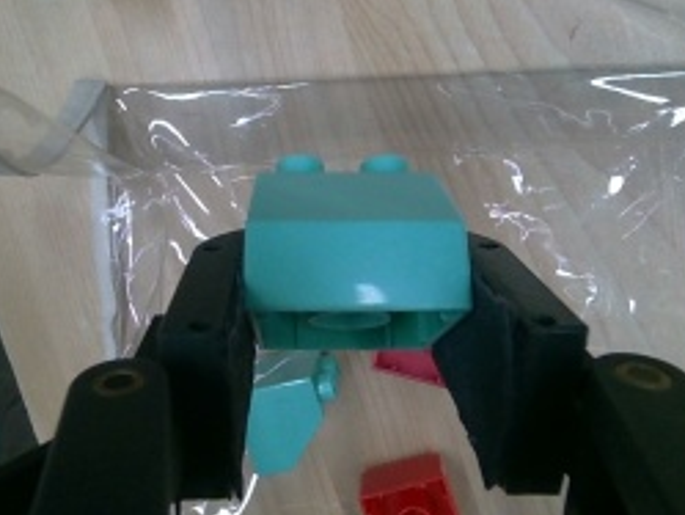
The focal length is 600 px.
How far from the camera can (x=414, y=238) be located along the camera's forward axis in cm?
9.1

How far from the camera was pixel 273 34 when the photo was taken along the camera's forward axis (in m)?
0.21

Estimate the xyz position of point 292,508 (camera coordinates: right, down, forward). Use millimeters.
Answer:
(-20, 99, 240)

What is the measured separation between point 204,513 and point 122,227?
0.12m

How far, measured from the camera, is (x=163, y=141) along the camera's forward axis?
0.22m

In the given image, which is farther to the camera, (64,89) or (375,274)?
(64,89)

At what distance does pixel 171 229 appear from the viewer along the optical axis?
8.92 inches

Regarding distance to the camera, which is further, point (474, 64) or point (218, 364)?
point (474, 64)

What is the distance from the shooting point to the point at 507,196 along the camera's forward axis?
0.22 metres

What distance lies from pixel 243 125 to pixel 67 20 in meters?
0.08

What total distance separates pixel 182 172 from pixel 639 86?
6.51 inches

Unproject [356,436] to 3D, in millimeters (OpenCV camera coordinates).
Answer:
(5, 69, 234)

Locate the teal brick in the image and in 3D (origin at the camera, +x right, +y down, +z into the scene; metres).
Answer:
(353, 257), at (0.001, 0.000, 0.090)

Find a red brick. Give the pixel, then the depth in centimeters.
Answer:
(416, 510), 21.5 centimeters

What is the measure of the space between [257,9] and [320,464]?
0.17m

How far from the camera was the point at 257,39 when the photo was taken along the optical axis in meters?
0.22

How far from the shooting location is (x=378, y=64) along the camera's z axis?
0.703 ft

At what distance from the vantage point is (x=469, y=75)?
21.3 cm

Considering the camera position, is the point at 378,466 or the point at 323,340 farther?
the point at 378,466
